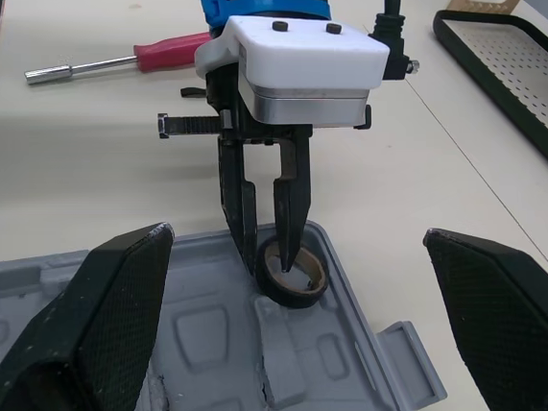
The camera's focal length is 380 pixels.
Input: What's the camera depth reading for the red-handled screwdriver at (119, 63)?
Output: Approximately 0.322 meters
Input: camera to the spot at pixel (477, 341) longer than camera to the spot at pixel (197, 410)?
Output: Nope
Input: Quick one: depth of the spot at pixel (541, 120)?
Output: Approximately 0.395 meters
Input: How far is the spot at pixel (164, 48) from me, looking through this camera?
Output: Approximately 0.327 meters
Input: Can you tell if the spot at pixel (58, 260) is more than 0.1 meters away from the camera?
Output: Yep
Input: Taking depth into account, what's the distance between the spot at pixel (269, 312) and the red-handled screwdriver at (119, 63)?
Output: Approximately 0.253 meters
